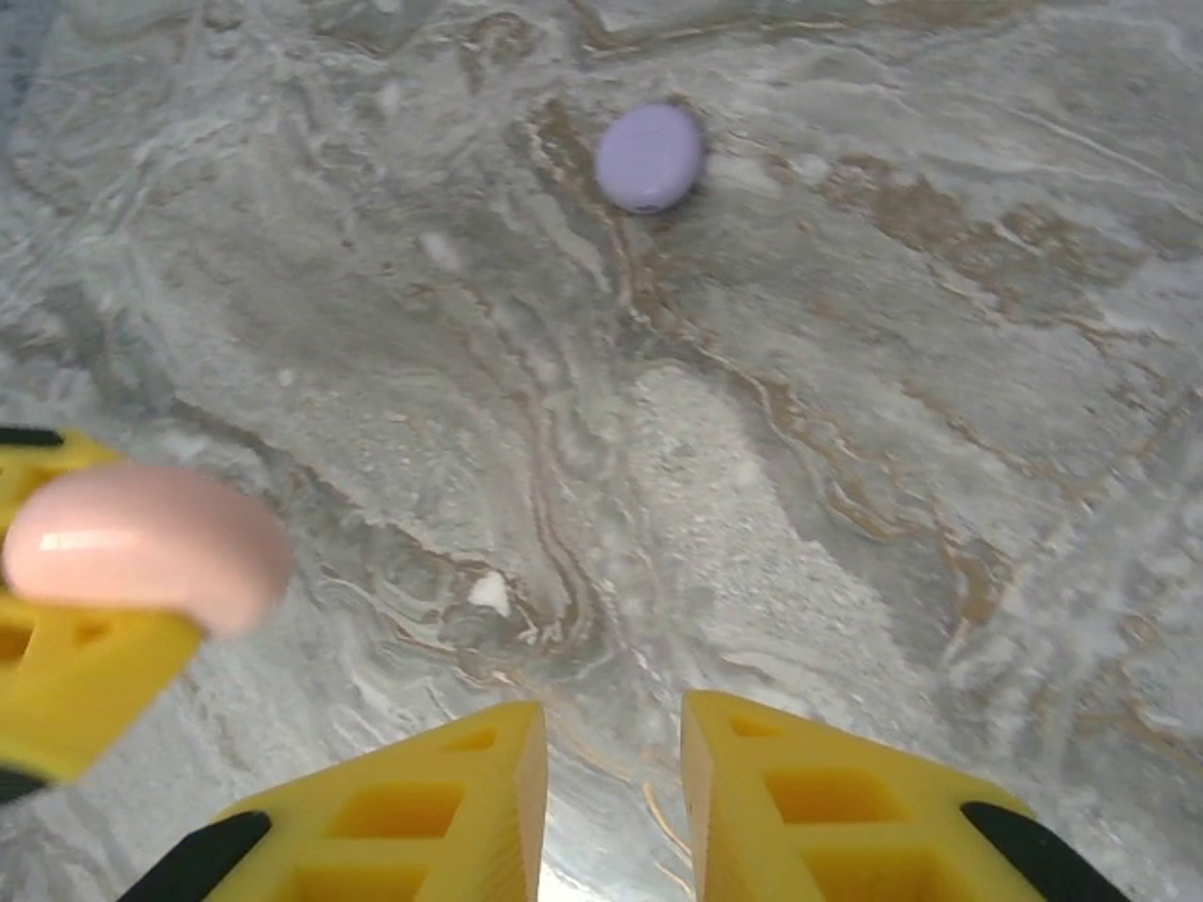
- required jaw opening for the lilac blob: 5 centimeters
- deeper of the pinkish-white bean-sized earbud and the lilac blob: The lilac blob
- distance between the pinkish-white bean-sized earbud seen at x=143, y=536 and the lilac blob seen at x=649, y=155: 27 centimeters
